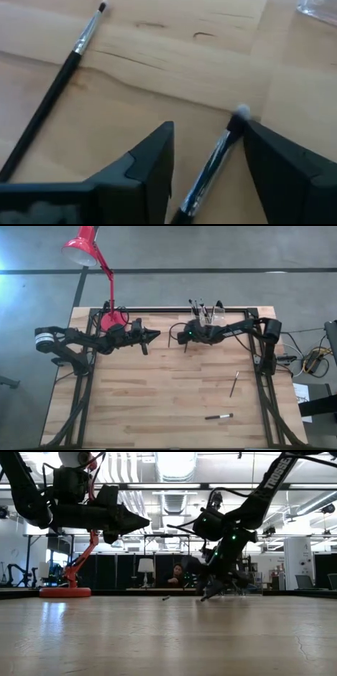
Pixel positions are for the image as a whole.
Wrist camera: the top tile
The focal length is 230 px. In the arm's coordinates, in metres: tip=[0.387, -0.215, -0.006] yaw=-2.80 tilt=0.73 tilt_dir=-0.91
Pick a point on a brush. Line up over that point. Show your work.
Brush: at (214, 163)
Where the gripper would land: (215, 134)
Gap right in the picture ≈ -0.002 m
Gap up in the picture ≈ -0.013 m
Picture right, in the arm's axes = (cos(yaw), sin(yaw)) = (cos(-2.80), sin(-2.80)) = (-0.942, -0.335)
Picture up, in the arm's axes = (-sin(yaw), cos(yaw)) = (0.335, -0.942)
Move = gap right × picture right + gap up × picture up = -0.002 × (-0.942, -0.335) + (-0.013) × (0.335, -0.942) = (-0.002, 0.013) m
New position = tip + move = (0.387, -0.215) + (-0.002, 0.013) = (0.385, -0.202) m
Length of the move = √((-0.002)² + 0.013²) = 0.013 m
Already lined up (within 0.02 m)? 0.013 < 0.02, so yes
